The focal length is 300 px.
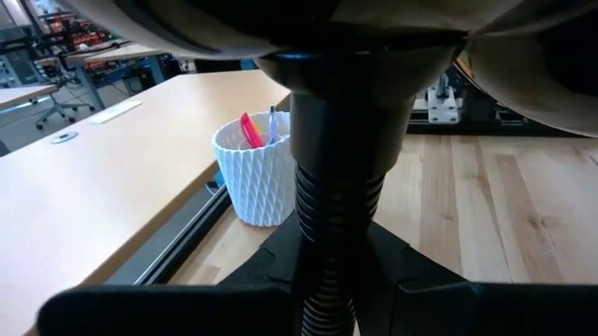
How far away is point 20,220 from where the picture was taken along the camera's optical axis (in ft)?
1.865

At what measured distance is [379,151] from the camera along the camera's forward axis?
6.8cm

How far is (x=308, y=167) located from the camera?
7.3cm

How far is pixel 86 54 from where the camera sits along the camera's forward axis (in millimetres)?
2757

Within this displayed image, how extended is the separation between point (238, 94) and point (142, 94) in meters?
0.515

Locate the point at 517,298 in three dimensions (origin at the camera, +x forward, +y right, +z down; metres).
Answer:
(0.036, 0.026, 0.015)

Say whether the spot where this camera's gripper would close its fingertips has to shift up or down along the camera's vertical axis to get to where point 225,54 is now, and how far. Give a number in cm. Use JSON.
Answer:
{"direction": "up", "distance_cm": 4.1}

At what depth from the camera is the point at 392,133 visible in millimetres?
67

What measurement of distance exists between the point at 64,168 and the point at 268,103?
550 millimetres

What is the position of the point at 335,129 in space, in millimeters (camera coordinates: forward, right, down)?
(65, 7, -9)

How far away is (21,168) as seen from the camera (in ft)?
2.594

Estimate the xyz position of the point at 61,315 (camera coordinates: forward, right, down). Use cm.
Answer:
(3.6, -2.9, 1.7)

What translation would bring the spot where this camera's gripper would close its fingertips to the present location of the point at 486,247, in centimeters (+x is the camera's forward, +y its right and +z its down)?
(22.1, 19.4, 6.6)

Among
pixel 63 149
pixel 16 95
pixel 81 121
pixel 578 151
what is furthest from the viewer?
pixel 16 95

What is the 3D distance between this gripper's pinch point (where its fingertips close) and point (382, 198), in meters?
0.335

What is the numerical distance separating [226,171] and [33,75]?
408.0 centimetres

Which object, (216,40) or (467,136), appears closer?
(216,40)

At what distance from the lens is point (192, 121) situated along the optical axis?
0.876 metres

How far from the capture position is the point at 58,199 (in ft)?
2.020

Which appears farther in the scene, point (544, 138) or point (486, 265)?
point (544, 138)

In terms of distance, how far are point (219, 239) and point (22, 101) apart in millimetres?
2038

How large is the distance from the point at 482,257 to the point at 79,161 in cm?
88.6

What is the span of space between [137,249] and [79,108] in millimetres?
3772

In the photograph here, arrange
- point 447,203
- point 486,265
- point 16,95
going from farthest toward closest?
1. point 16,95
2. point 447,203
3. point 486,265

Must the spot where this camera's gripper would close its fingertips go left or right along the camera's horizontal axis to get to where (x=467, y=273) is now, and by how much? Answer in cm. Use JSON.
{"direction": "right", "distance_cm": 16.1}

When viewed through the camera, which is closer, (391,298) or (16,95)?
(391,298)

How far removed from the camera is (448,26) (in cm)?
5.1
